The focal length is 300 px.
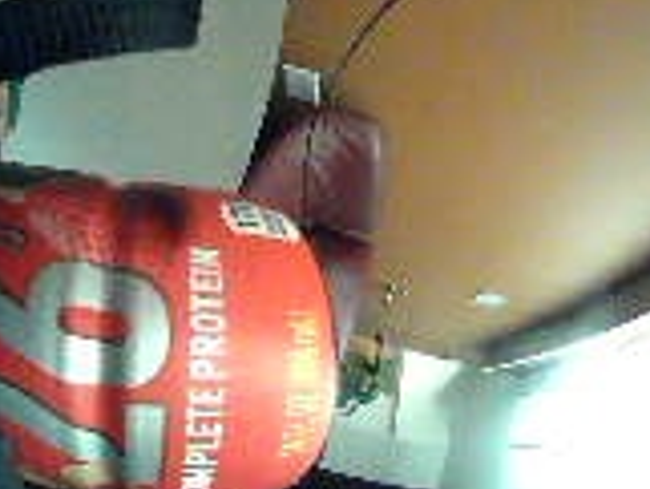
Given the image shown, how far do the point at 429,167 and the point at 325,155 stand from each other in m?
0.28

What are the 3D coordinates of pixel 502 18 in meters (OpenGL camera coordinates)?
(0.320, 0.398, -0.391)

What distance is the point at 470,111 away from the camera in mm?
575

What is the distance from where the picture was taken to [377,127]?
67.4cm

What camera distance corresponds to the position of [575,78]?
419mm

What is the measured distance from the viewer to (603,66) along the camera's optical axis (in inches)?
14.57

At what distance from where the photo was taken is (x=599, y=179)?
22.61 inches

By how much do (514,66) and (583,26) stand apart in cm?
16.2

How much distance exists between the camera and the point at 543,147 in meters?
0.57

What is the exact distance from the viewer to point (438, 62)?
51.3 centimetres

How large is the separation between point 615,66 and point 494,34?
0.27 meters

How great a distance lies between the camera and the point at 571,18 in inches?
13.07

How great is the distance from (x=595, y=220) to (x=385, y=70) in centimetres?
73.8

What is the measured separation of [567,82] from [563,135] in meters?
0.13

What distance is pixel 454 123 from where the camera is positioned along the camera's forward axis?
0.61 metres

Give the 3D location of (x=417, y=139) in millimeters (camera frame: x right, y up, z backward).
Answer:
(226, 252, -688)

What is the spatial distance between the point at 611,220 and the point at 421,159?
0.61 metres

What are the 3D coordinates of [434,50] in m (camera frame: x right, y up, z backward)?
(0.213, 0.378, -0.496)
